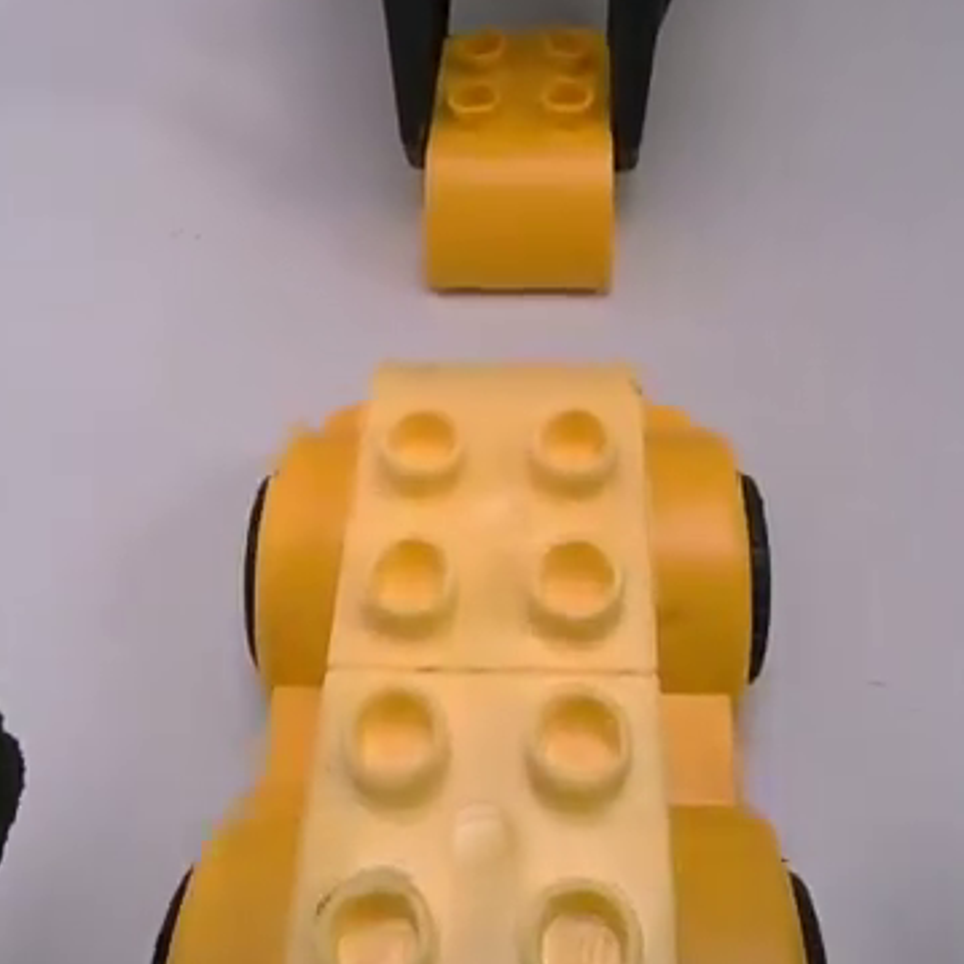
Determine whether the small yellow block @ column 519, row 143 is within 6.7 centimetres of the end-effector fingertips. Yes or no? -> no
